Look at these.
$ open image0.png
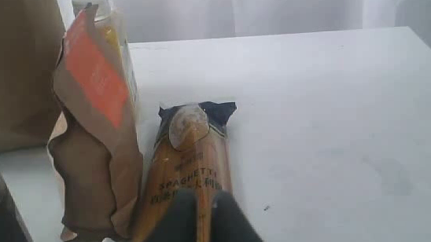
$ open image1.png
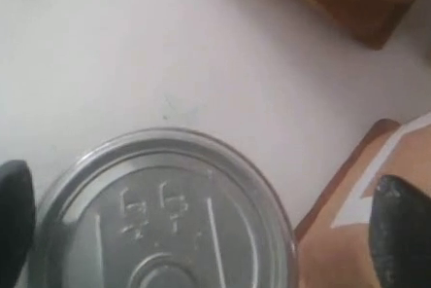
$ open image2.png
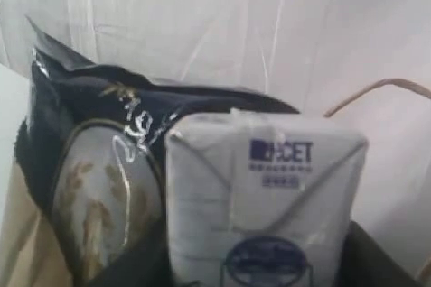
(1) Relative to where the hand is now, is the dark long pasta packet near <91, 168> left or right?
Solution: left
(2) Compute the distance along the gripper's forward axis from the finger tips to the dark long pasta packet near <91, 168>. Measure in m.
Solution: 0.016 meters
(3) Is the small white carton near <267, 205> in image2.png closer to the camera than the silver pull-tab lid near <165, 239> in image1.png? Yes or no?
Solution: yes
